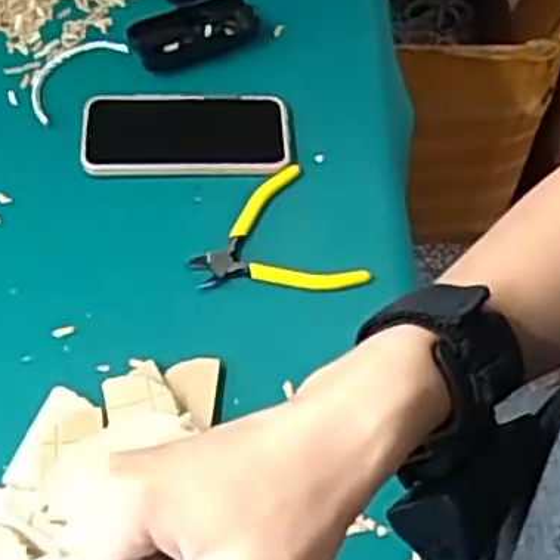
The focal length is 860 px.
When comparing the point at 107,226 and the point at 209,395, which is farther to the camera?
the point at 107,226

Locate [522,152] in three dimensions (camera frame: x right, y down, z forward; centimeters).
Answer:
(37.1, -19.5, 131.1)

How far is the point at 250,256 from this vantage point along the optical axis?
61.9cm

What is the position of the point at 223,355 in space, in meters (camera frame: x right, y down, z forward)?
(-0.038, 0.051, 0.582)

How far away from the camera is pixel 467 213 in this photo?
1.39 meters

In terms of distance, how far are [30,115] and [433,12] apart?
1.11 m

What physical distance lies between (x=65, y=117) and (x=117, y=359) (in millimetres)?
228

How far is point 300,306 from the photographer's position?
0.61m

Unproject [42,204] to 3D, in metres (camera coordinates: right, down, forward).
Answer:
(-0.181, -0.058, 0.648)

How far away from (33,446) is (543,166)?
1061 millimetres

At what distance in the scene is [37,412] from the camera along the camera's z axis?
561 mm

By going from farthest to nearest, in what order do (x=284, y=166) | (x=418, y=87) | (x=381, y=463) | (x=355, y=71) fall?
(x=418, y=87), (x=355, y=71), (x=284, y=166), (x=381, y=463)

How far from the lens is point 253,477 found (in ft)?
0.84

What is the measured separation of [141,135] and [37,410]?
0.766 feet

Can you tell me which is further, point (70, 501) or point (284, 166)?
point (284, 166)

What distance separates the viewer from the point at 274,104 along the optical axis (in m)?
0.69

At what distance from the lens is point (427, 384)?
286mm

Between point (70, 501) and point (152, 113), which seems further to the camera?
point (152, 113)

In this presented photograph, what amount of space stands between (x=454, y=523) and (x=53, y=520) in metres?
0.27

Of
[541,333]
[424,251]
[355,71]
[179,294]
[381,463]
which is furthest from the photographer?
[424,251]

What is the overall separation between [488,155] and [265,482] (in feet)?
3.68

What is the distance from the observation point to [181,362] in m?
0.58

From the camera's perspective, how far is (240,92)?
2.297 feet
